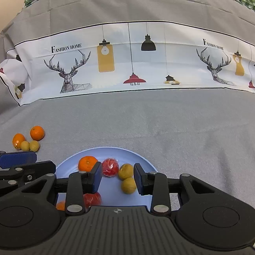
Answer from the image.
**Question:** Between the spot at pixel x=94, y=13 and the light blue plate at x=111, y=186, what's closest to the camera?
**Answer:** light blue plate at x=111, y=186

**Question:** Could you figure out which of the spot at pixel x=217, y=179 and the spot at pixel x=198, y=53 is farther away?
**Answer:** spot at pixel x=198, y=53

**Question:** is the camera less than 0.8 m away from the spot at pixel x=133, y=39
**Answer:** Yep.

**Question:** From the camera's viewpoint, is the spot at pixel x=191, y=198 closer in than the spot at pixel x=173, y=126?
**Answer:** Yep.

